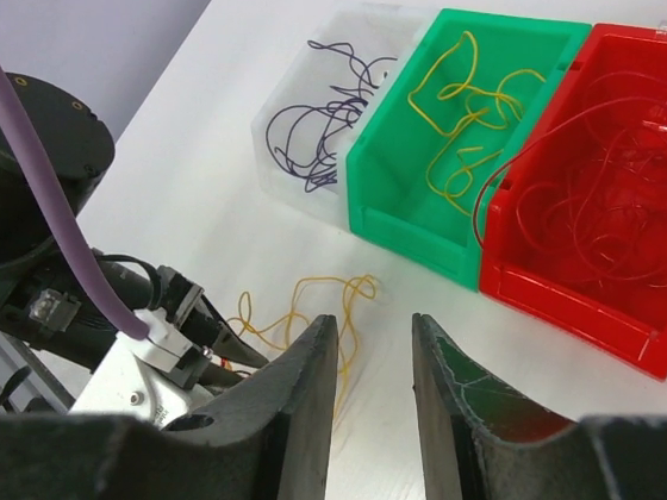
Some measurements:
> What's the camera depth reading for pixel (111, 331)? (in millimeters) A rough figure will do. Leave out the unit.
267
> For this image, determine the depth of pixel (410, 210). (in millimeters) A rough figure will do. Leave out the unit.
420
> Need the camera-distance difference: pixel (288, 160) minus pixel (426, 247). (in millimeters) A rough figure will do. Leave out the unit.
125
> Say the depth of pixel (490, 454). (in millimeters) A rough figure will do. Leave out the unit.
45
> What depth does the camera see pixel (298, 297) at? (in millimeters) A rough figure will do. Leave out the unit.
451
